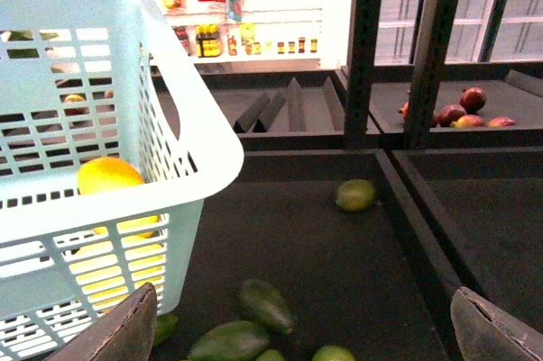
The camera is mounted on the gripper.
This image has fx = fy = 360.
how far the basket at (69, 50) from gripper fingers -> About 368mm.
